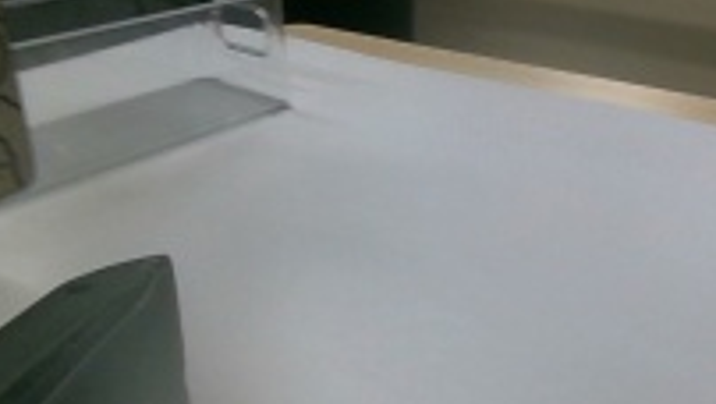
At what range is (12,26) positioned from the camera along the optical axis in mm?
441

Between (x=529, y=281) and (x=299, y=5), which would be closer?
(x=529, y=281)

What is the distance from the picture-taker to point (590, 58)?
5.331 feet

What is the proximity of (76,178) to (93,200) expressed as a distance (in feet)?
0.086

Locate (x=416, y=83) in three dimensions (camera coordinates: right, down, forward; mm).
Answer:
(41, -79, 521)

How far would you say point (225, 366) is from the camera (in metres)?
0.269

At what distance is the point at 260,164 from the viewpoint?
420 mm

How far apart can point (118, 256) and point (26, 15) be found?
0.176m

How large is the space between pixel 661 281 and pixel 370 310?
11.2cm

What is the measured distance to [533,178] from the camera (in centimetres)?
37.5

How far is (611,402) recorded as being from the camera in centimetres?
22.9

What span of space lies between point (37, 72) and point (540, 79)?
0.334 meters

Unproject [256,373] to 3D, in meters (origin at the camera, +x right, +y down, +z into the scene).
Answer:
(-0.032, 0.057, 0.264)

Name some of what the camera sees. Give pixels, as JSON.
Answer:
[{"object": "clear tray", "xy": [147, 19]}]

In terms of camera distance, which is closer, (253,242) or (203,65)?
(253,242)

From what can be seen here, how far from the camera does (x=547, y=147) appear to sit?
408 mm

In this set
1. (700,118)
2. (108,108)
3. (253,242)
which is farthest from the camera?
(700,118)

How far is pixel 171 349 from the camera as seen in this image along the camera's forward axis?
0.296 feet
